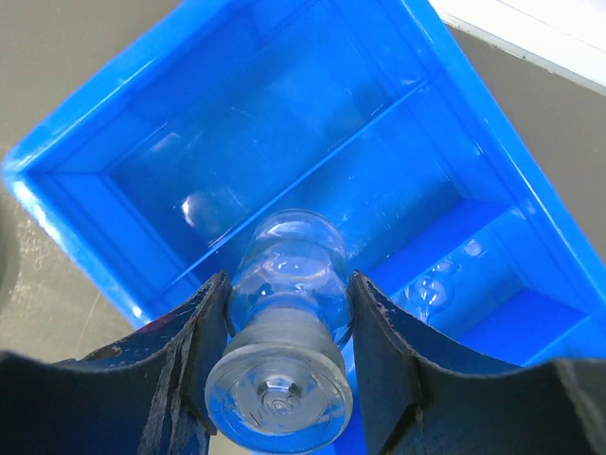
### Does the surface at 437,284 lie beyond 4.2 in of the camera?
yes

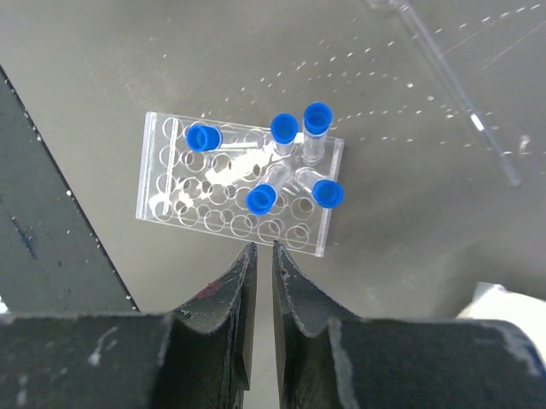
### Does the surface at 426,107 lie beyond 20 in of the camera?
no

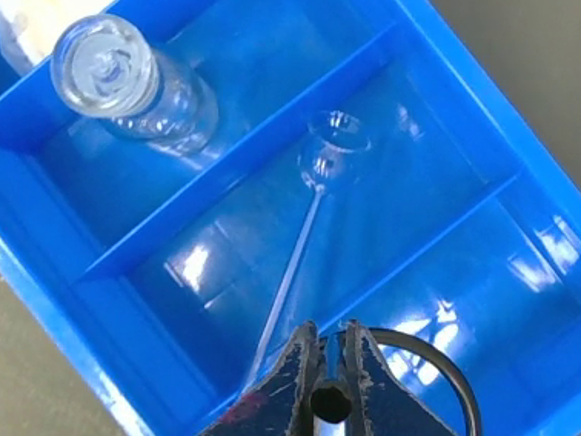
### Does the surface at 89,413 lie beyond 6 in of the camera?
yes

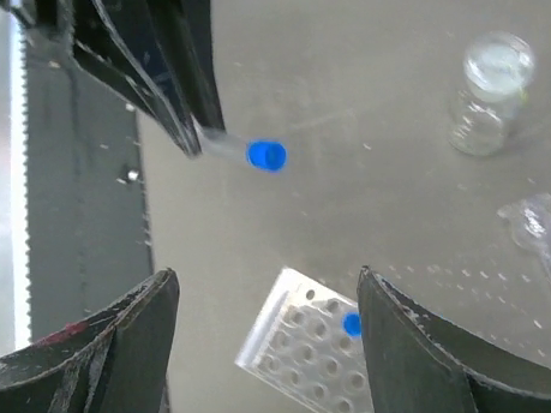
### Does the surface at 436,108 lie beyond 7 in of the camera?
yes

